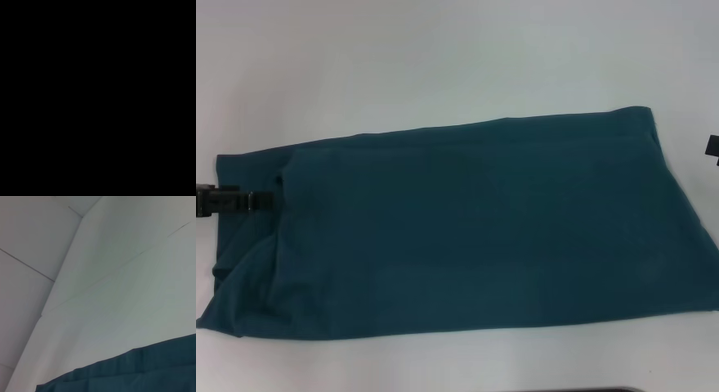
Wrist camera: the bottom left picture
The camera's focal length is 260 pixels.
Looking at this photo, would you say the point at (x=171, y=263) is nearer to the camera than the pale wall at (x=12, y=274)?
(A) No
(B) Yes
(B)
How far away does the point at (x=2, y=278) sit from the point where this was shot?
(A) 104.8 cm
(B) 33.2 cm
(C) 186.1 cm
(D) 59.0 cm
(A)
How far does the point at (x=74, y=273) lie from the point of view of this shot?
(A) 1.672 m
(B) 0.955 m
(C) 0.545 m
(B)
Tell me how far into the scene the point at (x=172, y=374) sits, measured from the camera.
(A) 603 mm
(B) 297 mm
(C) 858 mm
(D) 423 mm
(B)
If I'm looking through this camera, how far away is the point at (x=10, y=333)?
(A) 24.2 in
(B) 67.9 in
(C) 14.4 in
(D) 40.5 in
(D)
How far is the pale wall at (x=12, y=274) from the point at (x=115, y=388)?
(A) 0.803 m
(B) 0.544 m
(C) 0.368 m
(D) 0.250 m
(A)
